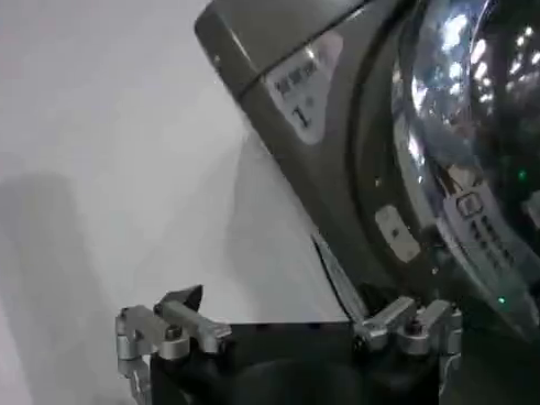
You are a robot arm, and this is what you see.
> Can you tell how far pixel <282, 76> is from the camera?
It's roughly 20.6 inches from the lens.
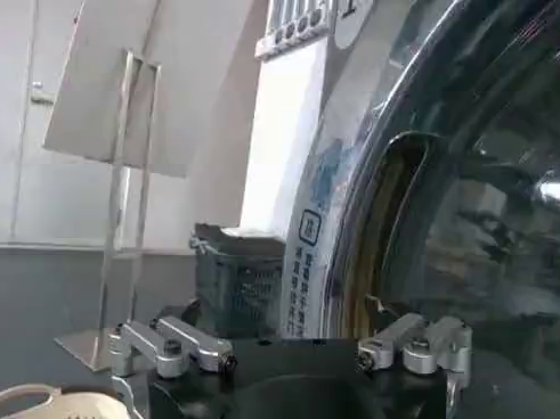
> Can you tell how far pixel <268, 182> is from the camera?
It's roughly 71.6 inches from the lens.
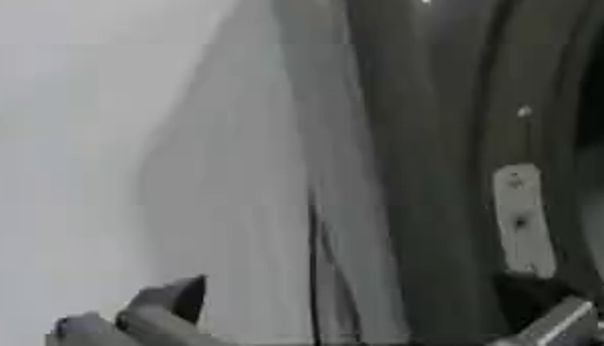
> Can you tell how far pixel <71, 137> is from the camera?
It's roughly 45.7 inches from the lens.
